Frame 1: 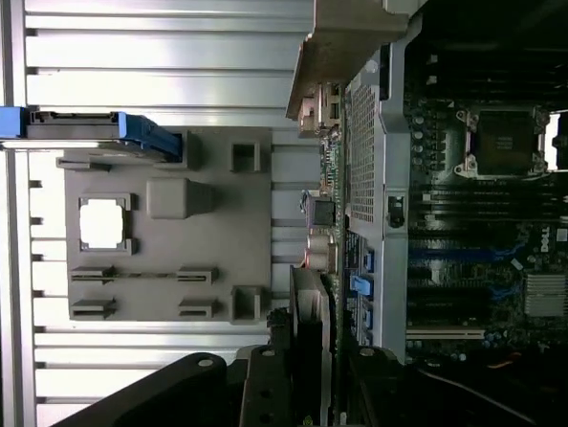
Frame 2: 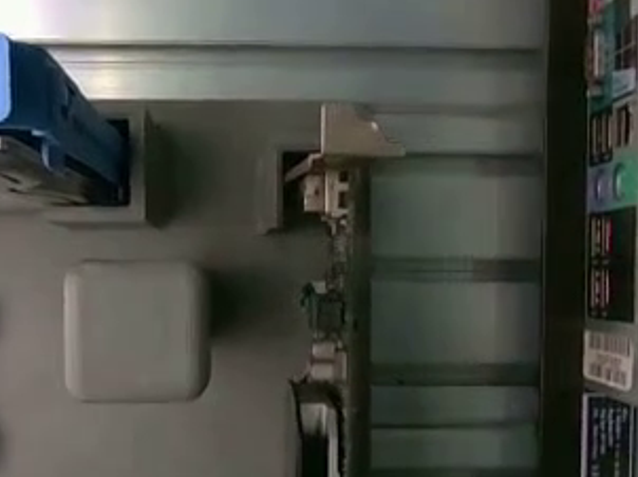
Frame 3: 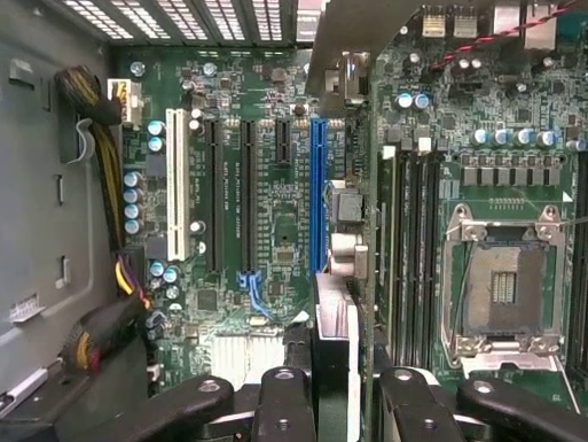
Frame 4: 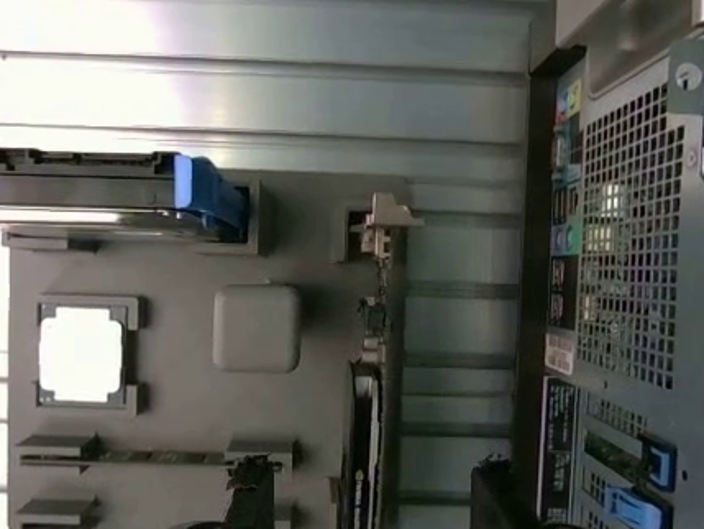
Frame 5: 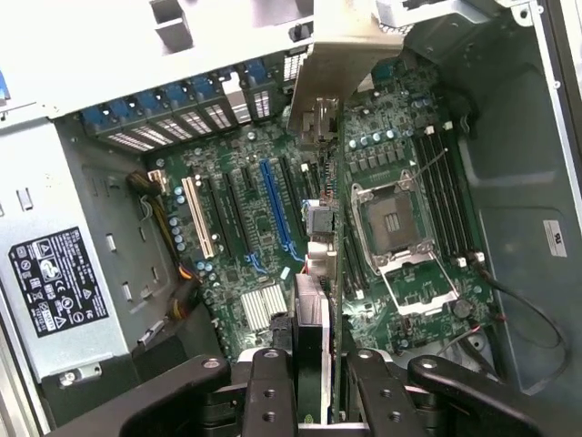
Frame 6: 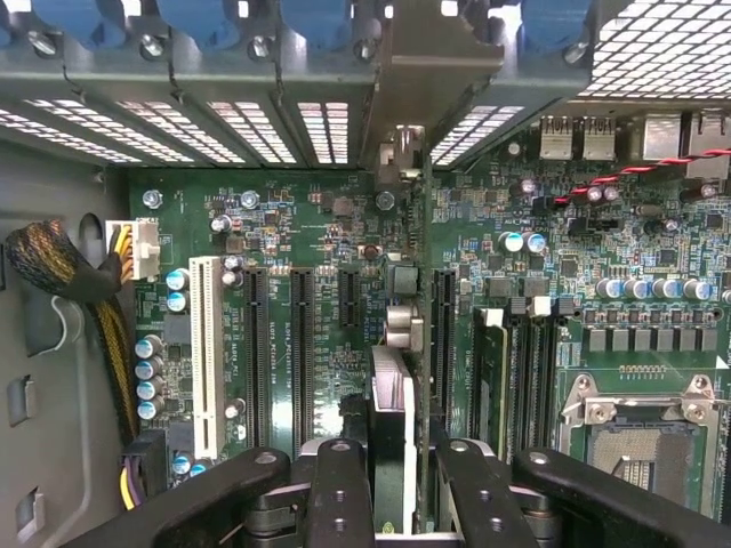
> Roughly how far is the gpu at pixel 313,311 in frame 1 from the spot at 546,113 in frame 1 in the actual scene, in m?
~0.385 m
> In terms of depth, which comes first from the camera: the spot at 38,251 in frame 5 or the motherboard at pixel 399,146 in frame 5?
The spot at 38,251 in frame 5
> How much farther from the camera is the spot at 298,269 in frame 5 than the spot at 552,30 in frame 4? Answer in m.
0.067 m
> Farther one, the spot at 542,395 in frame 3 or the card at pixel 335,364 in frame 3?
The spot at 542,395 in frame 3
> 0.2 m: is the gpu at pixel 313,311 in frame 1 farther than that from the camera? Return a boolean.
False
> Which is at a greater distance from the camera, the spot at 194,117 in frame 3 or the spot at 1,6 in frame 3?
The spot at 194,117 in frame 3
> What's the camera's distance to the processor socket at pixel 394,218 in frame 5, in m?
~0.387 m
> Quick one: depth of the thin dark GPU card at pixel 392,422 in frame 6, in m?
~0.119 m
